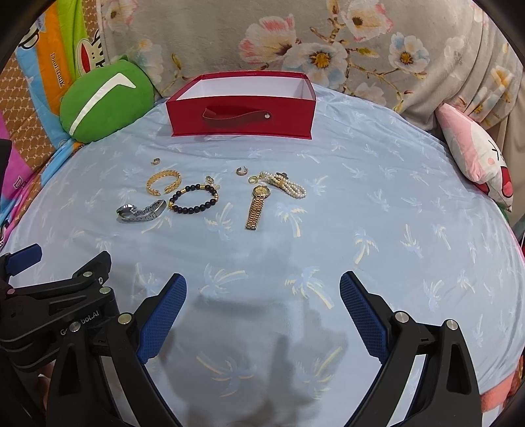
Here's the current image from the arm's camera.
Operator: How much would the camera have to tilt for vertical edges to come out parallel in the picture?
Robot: 47 degrees.
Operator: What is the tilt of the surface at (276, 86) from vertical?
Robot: 5 degrees.
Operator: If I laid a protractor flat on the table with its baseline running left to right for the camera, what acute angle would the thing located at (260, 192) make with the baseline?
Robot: 84 degrees.
